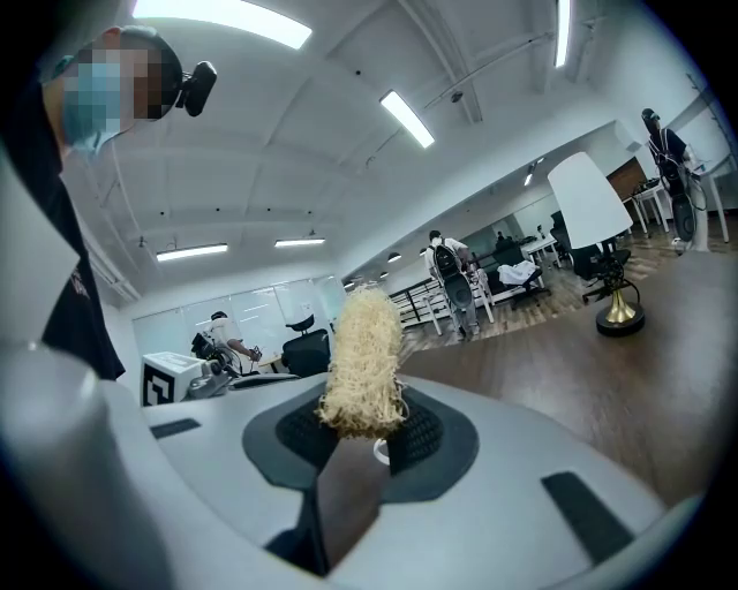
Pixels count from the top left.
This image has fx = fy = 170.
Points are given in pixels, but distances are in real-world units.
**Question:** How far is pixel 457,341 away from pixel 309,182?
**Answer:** 13.1 ft.

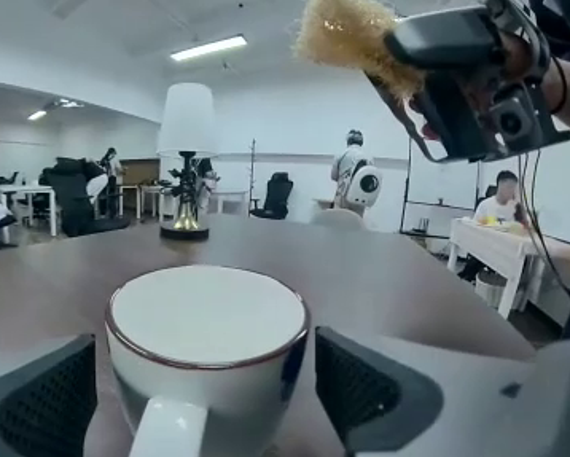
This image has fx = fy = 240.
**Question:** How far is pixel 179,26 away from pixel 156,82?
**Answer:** 5.1 ft.

